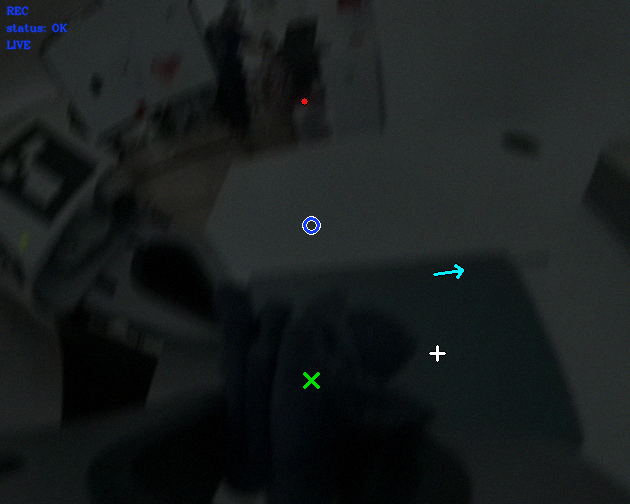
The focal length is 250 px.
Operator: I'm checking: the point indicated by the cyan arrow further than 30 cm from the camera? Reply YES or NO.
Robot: NO
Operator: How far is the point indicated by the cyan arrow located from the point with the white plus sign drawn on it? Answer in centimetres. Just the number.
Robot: 7.4
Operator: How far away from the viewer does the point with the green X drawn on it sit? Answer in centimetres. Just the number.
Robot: 5.8
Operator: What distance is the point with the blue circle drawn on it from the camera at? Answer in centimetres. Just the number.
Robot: 27.1
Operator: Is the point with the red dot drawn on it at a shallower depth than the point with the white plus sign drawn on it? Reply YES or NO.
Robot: NO
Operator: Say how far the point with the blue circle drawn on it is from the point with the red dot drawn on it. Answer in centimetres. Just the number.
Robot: 195.4
